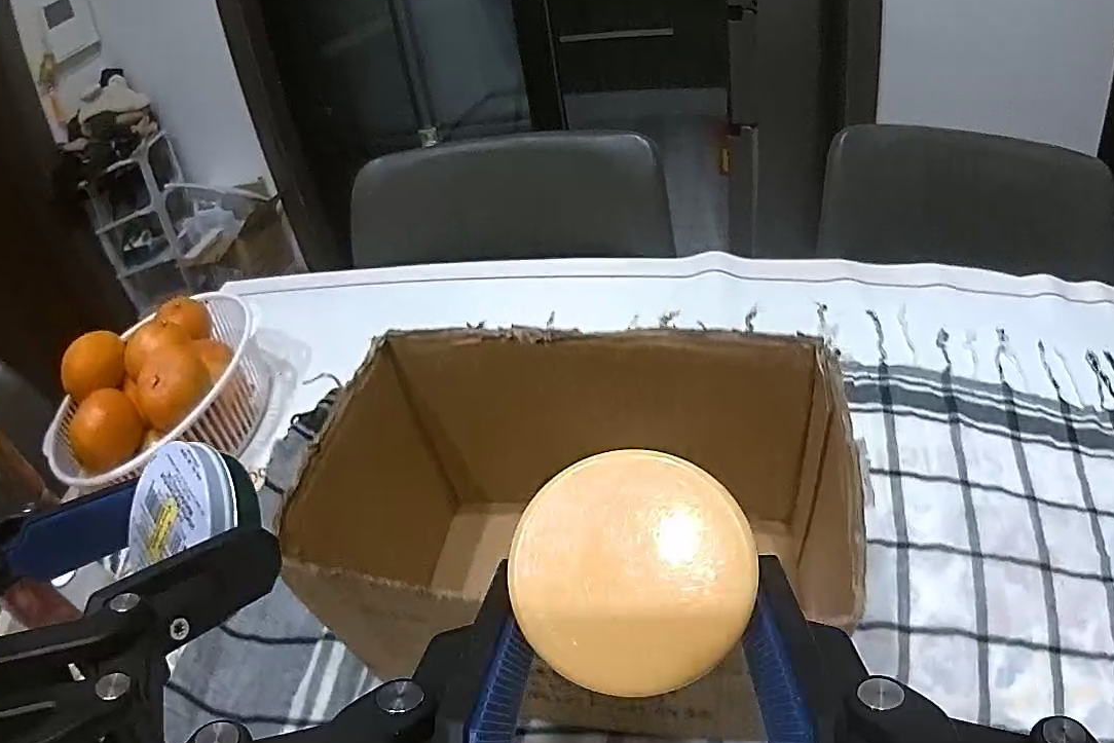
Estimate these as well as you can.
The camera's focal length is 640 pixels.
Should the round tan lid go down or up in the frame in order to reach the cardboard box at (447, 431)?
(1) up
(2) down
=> (1) up
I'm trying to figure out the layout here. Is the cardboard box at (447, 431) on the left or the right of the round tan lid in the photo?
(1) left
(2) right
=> (1) left
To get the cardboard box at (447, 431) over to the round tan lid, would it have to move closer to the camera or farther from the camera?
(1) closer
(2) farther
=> (1) closer
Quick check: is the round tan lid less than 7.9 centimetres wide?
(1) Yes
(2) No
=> (1) Yes
